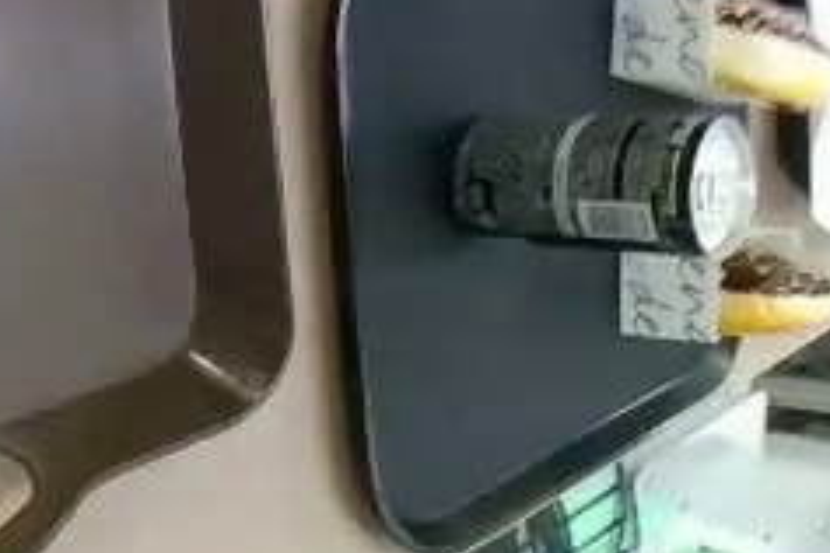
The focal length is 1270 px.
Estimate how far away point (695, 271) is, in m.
0.60
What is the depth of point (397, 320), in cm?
48.7
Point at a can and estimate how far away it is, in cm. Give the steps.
Position in the image: (597, 176)
Opposite edges: (454, 167), (755, 187)
Span in the image = sqrt((755 - 454)^2 + (187 - 167)^2) = 302 px
Actual span: about 11.9 cm
Depth = focal length * actual span / span in the image = 1270 * 11.9 / 302 = 50.0 cm
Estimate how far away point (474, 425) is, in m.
0.54
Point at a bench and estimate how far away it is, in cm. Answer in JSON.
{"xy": [250, 544], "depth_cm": 44.3}
